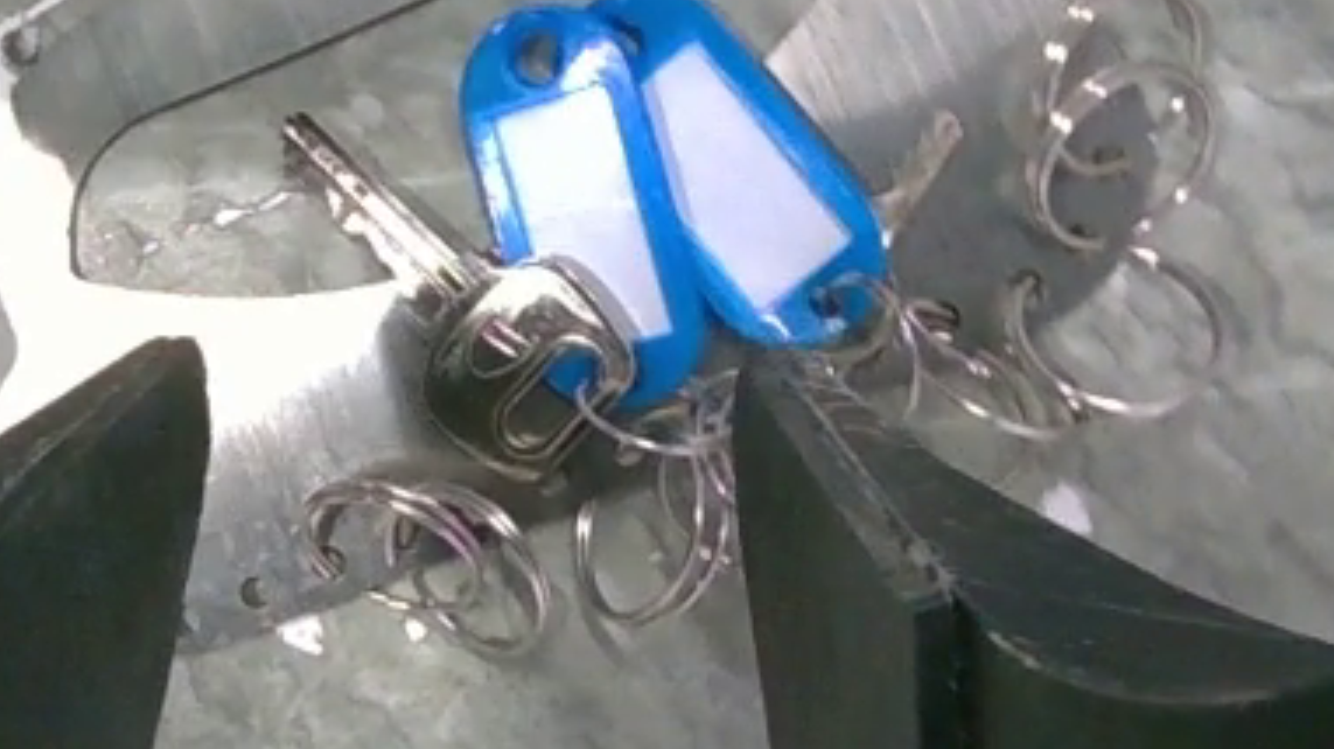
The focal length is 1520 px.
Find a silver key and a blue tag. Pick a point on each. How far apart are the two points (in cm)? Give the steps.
Silver key: at (526, 320), depth ~ 18.2 cm
Blue tag: at (775, 211), depth ~ 17.6 cm
Difference across the image ~ 3.2 cm
Depth difference = 18.2 - 17.6 = 0.6 cm
Total distance = sqrt(difference across the image**2 + depth difference**2) = sqrt(3.2**2 + 0.6**2) = 3.3 cm
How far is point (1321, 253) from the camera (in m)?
0.176
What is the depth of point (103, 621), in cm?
11.4
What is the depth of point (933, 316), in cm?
18.1
